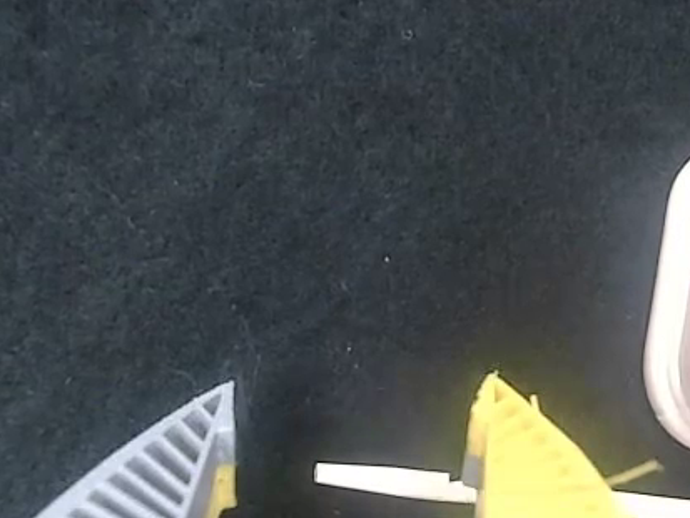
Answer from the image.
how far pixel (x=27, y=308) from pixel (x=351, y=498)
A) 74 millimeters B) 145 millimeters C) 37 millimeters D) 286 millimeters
A

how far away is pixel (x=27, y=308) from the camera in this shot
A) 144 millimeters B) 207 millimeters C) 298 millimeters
A

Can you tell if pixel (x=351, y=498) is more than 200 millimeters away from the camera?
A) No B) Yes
A

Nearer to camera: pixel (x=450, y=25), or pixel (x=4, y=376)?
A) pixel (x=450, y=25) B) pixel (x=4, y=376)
B

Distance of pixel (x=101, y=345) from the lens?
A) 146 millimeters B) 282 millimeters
A

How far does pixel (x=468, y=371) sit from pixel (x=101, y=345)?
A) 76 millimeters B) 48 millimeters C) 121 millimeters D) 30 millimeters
A

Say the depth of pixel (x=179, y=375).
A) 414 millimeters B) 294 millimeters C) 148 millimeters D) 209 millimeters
C

